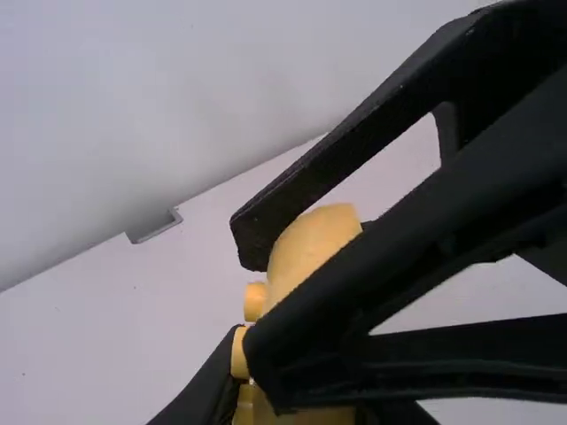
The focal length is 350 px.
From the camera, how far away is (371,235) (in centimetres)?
4.6

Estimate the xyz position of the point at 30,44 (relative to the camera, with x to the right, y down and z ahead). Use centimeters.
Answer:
(-22.4, -14.7, 29.5)

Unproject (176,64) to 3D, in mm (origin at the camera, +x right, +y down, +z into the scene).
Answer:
(-127, -168, 381)

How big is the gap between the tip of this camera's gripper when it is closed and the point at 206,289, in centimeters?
28.9

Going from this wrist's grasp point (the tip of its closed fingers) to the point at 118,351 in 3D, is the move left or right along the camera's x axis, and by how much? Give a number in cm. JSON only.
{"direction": "left", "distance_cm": 16.1}

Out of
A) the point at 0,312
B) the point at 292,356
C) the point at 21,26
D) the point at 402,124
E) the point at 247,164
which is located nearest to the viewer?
the point at 292,356

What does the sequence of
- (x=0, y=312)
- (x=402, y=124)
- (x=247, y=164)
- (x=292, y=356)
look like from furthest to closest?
(x=247, y=164) → (x=0, y=312) → (x=402, y=124) → (x=292, y=356)

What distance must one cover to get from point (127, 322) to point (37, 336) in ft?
0.277

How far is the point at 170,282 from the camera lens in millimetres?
373

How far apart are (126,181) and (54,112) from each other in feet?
0.358

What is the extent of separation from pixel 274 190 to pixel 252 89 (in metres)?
0.415

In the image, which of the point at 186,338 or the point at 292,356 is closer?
the point at 292,356

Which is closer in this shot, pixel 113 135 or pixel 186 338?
pixel 186 338

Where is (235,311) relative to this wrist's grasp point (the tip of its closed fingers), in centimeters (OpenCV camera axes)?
(-5.7, 6.1, 25.2)

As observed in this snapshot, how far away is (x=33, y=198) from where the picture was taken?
36.3 centimetres

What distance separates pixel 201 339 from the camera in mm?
327

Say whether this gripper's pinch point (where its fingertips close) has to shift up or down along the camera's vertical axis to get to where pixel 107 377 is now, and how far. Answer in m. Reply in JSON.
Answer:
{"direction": "down", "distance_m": 0.109}

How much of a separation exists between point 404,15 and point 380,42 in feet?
0.197

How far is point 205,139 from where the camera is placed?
459mm

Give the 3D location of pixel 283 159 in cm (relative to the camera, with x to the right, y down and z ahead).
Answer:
(-1.1, -8.5, 52.6)

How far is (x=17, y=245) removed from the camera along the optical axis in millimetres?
379

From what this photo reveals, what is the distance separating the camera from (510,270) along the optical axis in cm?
37.5

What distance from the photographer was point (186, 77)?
39.6cm

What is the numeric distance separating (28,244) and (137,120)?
186 millimetres

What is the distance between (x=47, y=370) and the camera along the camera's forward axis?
0.308 meters

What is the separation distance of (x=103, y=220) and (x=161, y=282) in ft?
0.416
